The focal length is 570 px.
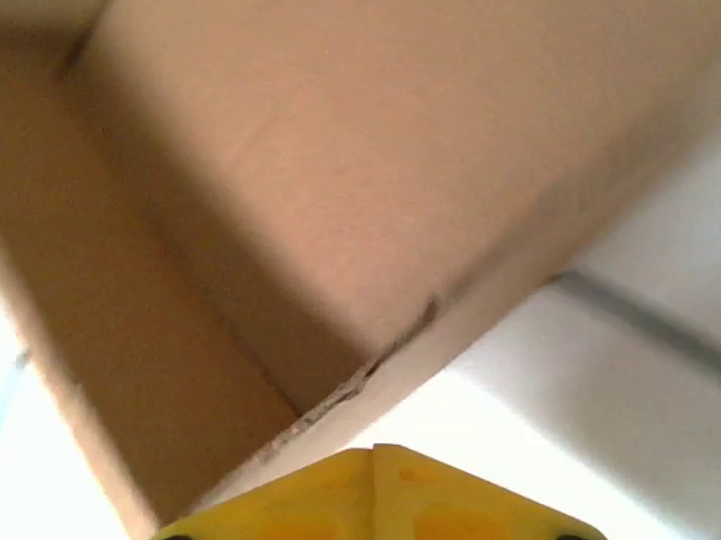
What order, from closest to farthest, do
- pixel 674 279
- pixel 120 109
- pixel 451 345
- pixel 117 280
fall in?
pixel 674 279 → pixel 451 345 → pixel 117 280 → pixel 120 109

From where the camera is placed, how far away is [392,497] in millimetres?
72

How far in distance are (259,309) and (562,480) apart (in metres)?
0.084

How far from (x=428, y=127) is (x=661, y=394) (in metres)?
0.073

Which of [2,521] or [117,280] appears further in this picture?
[2,521]

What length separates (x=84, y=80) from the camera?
0.611ft

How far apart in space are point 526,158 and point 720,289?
0.044 meters

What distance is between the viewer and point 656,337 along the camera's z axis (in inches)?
4.24

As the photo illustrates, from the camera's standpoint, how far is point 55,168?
0.164 metres

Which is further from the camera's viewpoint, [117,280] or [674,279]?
[117,280]

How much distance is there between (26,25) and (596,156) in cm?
17.3

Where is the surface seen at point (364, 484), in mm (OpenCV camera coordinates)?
(1, 29, 76)

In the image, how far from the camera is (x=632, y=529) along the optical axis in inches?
4.30

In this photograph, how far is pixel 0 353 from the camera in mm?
204

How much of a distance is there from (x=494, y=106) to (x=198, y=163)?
3.37 inches

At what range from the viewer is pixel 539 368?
11.8 cm

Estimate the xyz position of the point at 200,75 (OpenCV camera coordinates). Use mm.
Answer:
(-46, -56, 162)

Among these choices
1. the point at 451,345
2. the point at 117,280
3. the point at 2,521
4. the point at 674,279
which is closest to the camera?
the point at 674,279

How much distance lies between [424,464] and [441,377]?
4.7 cm

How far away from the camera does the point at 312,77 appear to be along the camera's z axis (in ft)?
0.474

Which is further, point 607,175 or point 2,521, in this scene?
point 2,521

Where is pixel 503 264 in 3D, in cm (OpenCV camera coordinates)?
(3.1, -0.1, 12.2)

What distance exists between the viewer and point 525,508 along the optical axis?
0.226 ft
